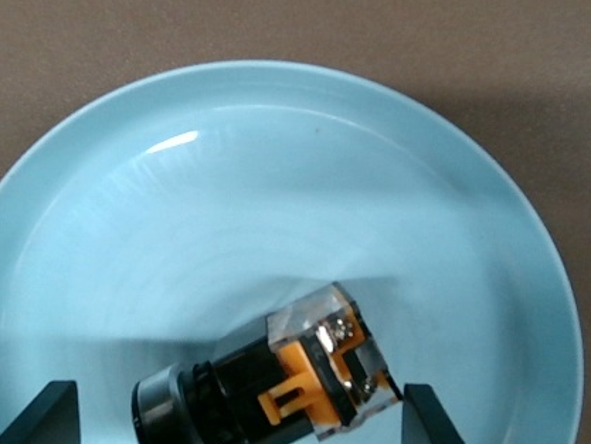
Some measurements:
If you swept your gaze across the photo from one side edge to the other, which edge, right or left, should you start from to reach the light-blue plate located at (101,230) as early as possible?
a. left
b. right

a

To tow the light-blue plate located at (101,230) further from the centre of the photo, which side of it should the rope be tied to, right or left?
a. right
b. left

b

